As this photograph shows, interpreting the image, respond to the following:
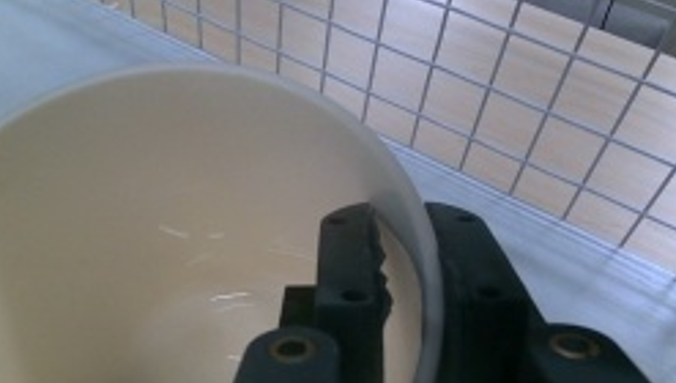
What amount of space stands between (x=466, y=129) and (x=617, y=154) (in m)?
0.083

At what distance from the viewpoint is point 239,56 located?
0.333m

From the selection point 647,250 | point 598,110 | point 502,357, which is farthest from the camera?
point 598,110

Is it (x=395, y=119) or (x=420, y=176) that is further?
(x=395, y=119)

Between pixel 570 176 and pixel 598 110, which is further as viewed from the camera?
pixel 598 110

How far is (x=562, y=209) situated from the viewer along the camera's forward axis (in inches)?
11.05

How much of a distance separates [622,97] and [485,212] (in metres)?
0.168

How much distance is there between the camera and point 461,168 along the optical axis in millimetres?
271

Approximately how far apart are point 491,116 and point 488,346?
267 millimetres

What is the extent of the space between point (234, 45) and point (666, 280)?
254 millimetres

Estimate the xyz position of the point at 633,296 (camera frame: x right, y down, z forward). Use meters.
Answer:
(0.116, 0.041, 0.229)

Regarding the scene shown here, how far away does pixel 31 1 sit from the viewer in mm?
341

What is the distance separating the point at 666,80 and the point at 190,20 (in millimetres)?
304

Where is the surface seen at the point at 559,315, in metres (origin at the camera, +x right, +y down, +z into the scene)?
(0.083, 0.046, 0.218)

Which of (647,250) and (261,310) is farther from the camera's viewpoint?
(647,250)

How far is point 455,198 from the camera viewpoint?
0.259m

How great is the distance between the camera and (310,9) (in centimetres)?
39.6

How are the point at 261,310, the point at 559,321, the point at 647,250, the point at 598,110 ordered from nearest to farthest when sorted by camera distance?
the point at 261,310 → the point at 559,321 → the point at 647,250 → the point at 598,110

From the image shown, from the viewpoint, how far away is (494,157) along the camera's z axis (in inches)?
11.76

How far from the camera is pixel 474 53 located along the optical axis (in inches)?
14.85

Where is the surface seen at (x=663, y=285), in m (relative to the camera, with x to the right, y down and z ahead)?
(0.131, 0.038, 0.235)

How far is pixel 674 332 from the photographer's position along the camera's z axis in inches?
8.61

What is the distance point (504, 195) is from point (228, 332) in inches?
5.61
